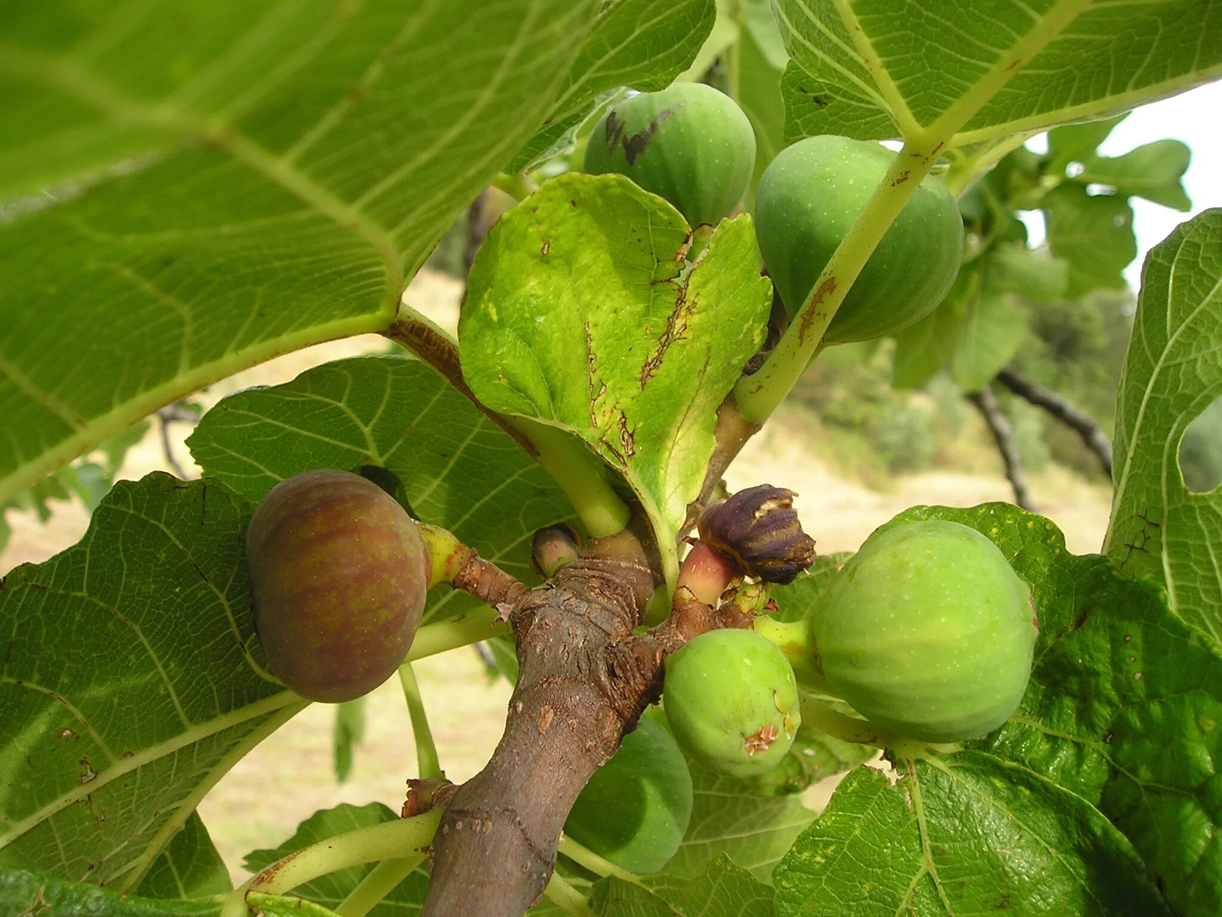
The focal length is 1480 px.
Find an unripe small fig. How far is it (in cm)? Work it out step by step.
Position in the image: (334, 583)
Endpoints: (326, 471), (343, 698)
Apparent span = √((343 − 326)² + (698 − 471)²) = 228 px
True span ≈ 3.8 cm
Depth = focal length × true span ÷ apparent span = 1480 × 3.8 ÷ 228 = 24.7 cm
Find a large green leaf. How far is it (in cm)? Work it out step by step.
Position in the image: (614, 328)
Endpoints: (522, 203), (705, 464)
Apparent span = √((705 − 522)² + (464 − 203)²) = 319 px
True span ≈ 5.4 cm
Depth = focal length × true span ÷ apparent span = 1480 × 5.4 ÷ 319 = 25.1 cm
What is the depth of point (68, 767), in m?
0.268
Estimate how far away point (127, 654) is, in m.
0.274
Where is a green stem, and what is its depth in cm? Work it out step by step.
Position in the image: (832, 284)
Endpoints: (747, 418), (928, 139)
Apparent span = √((928 − 747)² + (418 − 139)²) = 333 px
True span ≈ 6.0 cm
Depth = focal length × true span ÷ apparent span = 1480 × 6.0 ÷ 333 = 26.7 cm
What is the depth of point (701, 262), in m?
0.250
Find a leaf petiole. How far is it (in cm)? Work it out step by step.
Position in the image: (419, 725)
Endpoints: (403, 663), (433, 778)
Apparent span = √((433 − 403)² + (778 − 663)²) = 119 px
True span ≈ 2.6 cm
Depth = focal length × true span ÷ apparent span = 1480 × 2.6 ÷ 119 = 32.3 cm
